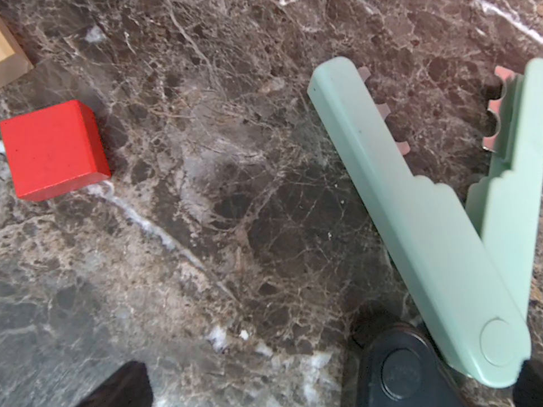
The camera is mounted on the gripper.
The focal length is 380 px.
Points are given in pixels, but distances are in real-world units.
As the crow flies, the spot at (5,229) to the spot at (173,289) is 7.1 cm.
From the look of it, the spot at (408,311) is 17.0 cm from the camera.
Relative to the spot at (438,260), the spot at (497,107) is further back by 2.5 cm.
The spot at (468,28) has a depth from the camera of 18.4 cm.
